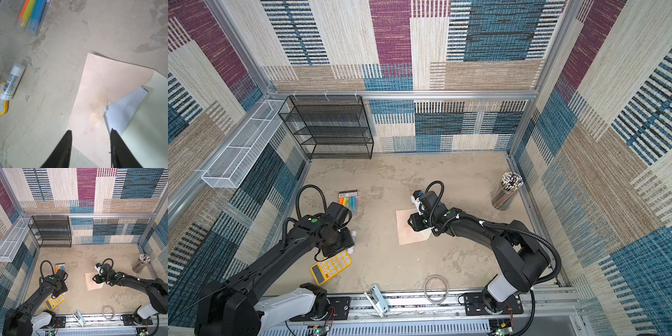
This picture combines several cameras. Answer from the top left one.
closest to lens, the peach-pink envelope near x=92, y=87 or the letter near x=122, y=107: The letter
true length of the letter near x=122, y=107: 0.07 metres
